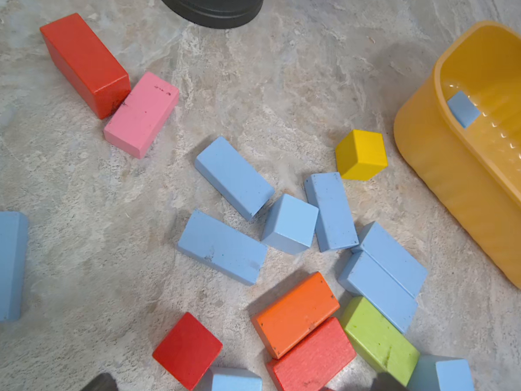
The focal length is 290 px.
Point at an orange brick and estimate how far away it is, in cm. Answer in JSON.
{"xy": [285, 322], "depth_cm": 19.6}
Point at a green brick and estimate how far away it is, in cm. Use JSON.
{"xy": [378, 341], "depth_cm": 20.9}
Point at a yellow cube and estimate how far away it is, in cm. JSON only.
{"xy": [360, 150], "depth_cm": 23.6}
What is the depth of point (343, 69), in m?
0.293
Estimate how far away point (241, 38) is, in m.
0.271
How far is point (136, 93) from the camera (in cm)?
21.2
